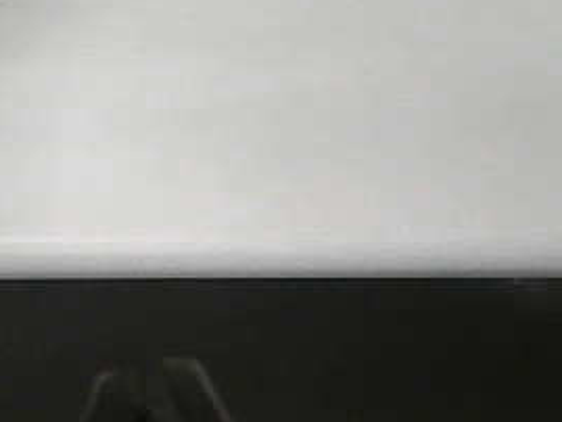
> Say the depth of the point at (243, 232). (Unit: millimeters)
393 mm
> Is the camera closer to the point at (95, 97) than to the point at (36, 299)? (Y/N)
Y
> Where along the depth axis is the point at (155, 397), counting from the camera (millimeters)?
104 mm
